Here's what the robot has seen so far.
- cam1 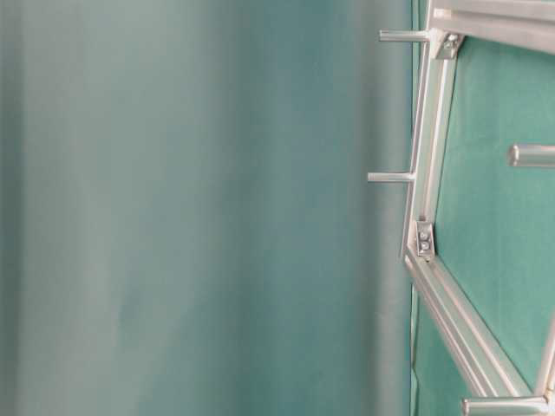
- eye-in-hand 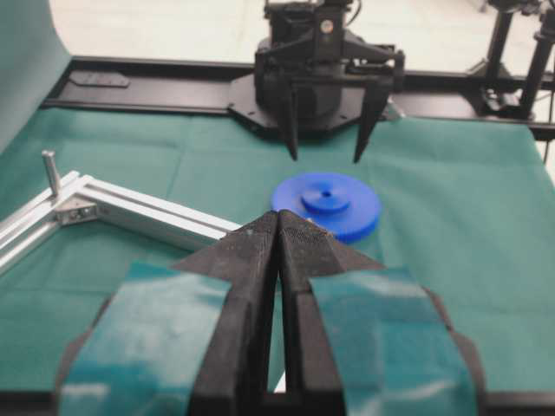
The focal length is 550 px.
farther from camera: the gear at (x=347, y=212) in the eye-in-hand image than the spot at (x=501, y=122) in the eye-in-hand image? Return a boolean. false
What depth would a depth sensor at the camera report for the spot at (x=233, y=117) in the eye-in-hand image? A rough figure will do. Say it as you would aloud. seventy-four centimetres
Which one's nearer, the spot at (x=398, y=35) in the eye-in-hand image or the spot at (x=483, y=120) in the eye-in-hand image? the spot at (x=483, y=120) in the eye-in-hand image
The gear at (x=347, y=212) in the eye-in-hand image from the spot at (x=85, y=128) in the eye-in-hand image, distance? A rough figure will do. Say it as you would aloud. thirty-six centimetres
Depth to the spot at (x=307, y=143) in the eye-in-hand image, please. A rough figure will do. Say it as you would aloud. seventy centimetres
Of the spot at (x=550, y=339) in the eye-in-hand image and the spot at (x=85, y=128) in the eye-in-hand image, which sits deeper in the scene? the spot at (x=85, y=128) in the eye-in-hand image
